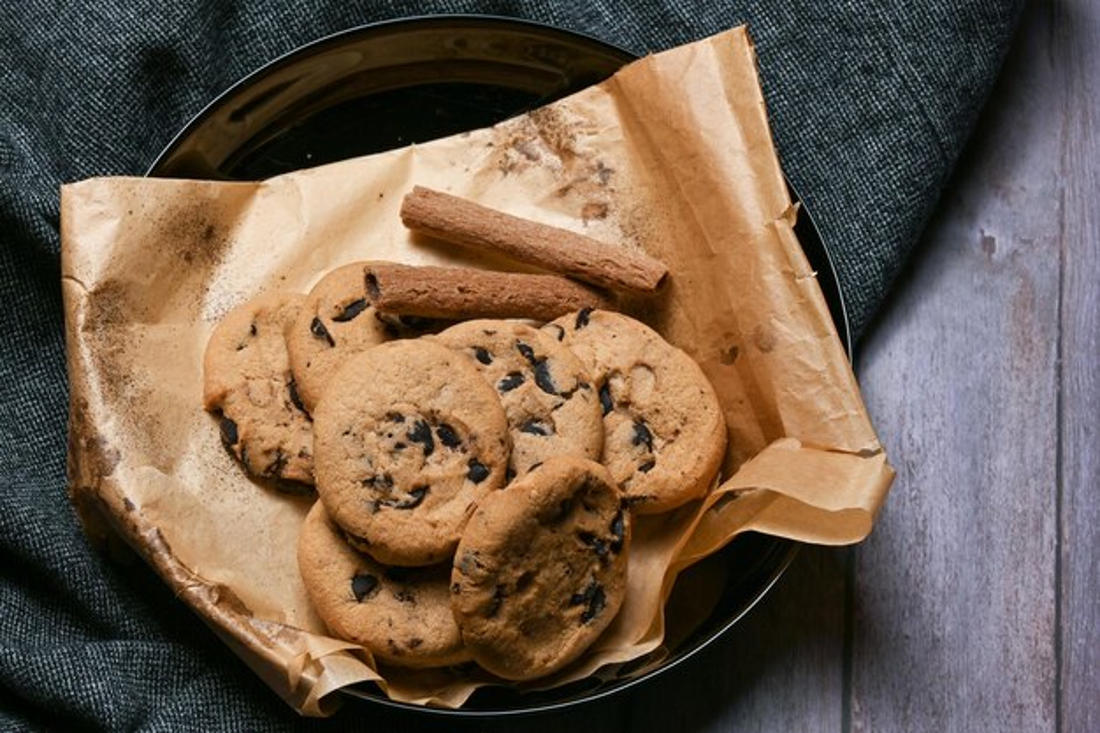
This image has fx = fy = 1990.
So how long's the black plate seen at <434, 106>, in cm? ~21 centimetres
So how long's the cinnamon stick seen at <531, 243>, in cm? ~8 centimetres
width of the cinnamon stick seen at <531, 243>, in cm? ~1 centimetre
Find the distance between the cinnamon stick seen at <531, 243> and the camera. Give it in cm. ~58 centimetres
How wide does the hand have to open to take the round cookie seen at <408, 449>, in cm? ~6 centimetres
